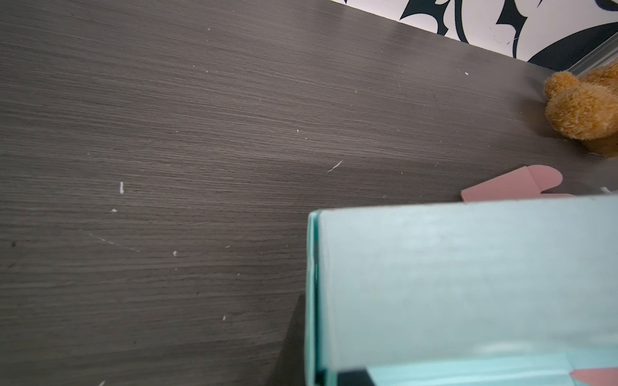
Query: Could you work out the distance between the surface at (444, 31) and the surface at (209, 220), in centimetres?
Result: 59.6 centimetres
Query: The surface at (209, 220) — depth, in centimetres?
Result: 17.8 centimetres
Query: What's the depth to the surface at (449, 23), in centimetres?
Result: 47.3 centimetres
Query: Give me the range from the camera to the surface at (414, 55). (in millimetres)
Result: 383 millimetres
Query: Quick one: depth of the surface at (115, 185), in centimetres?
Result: 17.1 centimetres
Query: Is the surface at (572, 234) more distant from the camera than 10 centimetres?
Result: no
